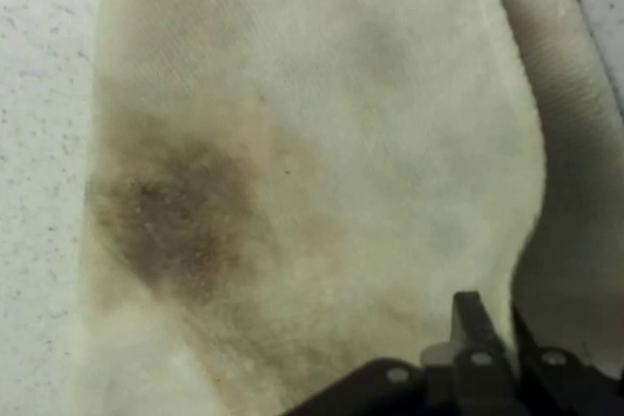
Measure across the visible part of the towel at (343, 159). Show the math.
Actual size ≈ 19.0 cm
Endpoints: (82, 232), (608, 87)
Size in pixels = √((608 − 82)² + (232 − 87)²) = 546 px
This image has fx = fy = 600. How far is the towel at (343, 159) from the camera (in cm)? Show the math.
Depth = focal length × actual size / size in pixels = 600 × 19.0 / 546 = 20.9 cm
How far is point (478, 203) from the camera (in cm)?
19.0
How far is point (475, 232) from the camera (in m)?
0.19
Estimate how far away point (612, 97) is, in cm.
17.3
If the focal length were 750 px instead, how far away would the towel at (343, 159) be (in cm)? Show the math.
Depth = focal length × actual size / size in pixels = 750 × 19.0 / 546 = 26.1 cm
